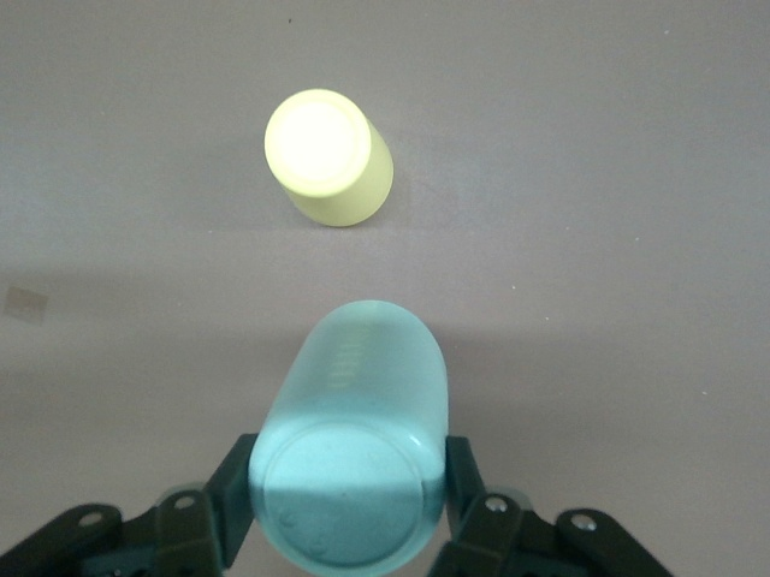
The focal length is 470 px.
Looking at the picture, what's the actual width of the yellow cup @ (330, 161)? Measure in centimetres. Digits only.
5.8
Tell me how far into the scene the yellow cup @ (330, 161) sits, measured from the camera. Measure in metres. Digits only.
0.241
